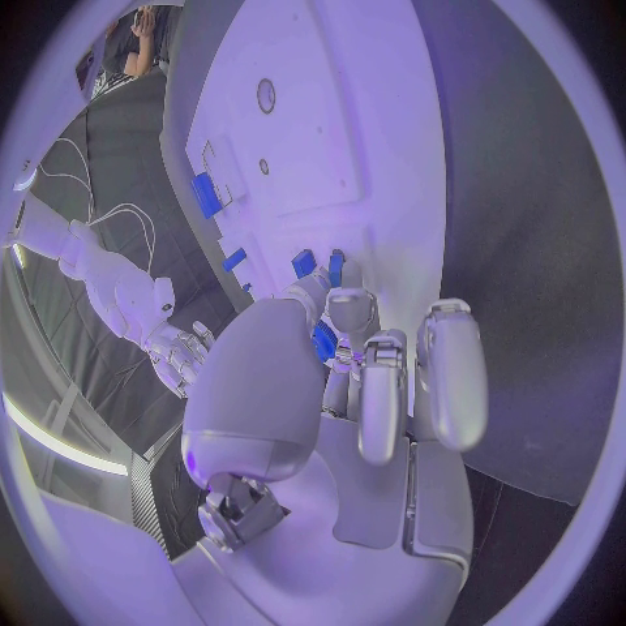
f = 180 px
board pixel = x=300, y=116
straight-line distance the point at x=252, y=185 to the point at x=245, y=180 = 1.5 centimeters.
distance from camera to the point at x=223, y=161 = 15.9 centimeters.
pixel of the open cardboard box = Open cardboard box not visible.
